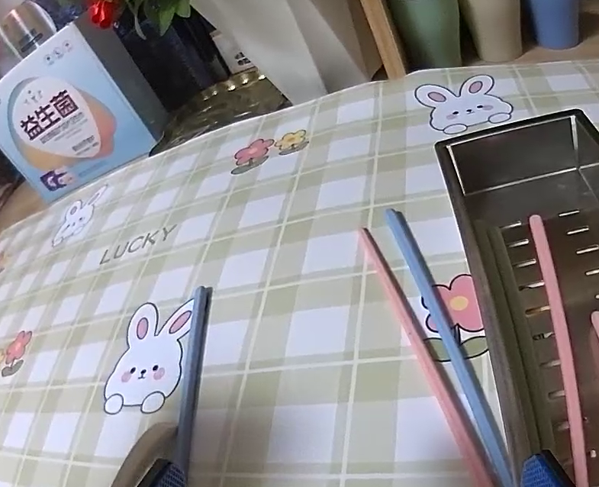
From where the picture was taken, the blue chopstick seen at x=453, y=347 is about 21.1 centimetres away.
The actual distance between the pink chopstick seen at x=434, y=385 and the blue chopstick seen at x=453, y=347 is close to 2.1 centimetres.
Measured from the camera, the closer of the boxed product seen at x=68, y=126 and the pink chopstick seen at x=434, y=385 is the pink chopstick.
